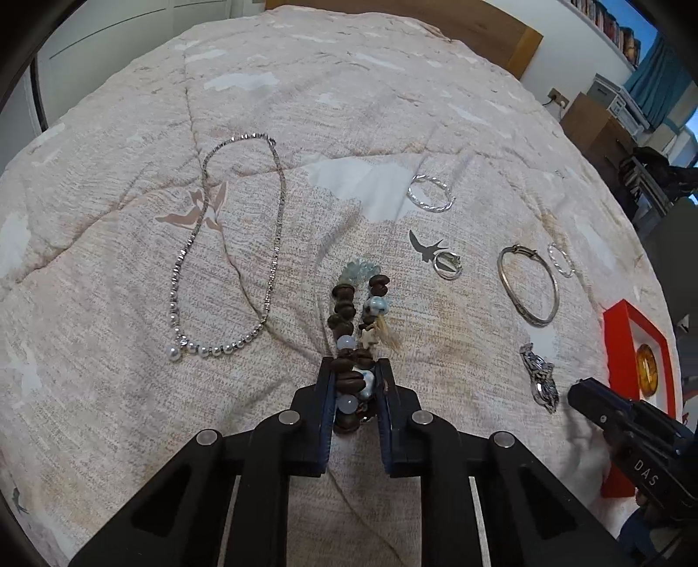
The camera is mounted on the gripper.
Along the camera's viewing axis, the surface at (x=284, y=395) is 10.7 centimeters out.
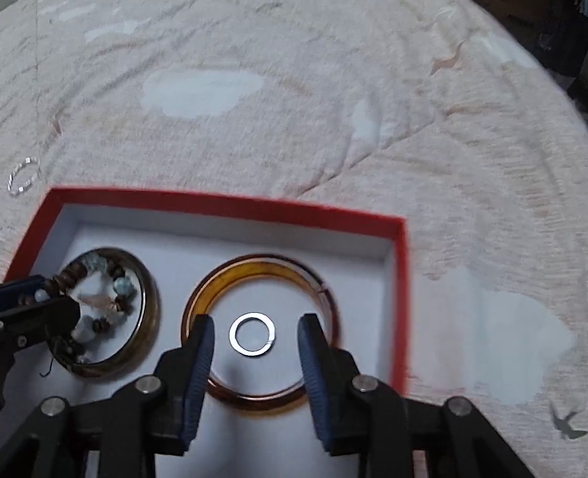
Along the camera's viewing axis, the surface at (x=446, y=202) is 17.9 centimeters out.
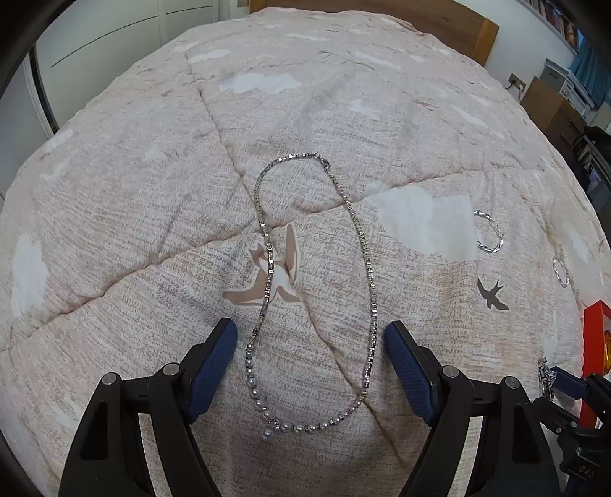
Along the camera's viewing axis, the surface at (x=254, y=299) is 10.7 centimeters out.
